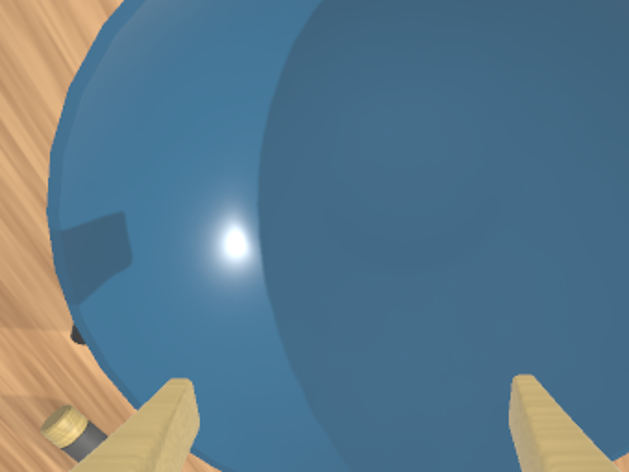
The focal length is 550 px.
| the bowl at pixel (420,180) or the marker at pixel (87,437) in front | The bowl |
| distance from camera to the spot at pixel (363,223) | 22.2 cm |
| camera depth of the spot at pixel (243,150) | 20.0 cm |
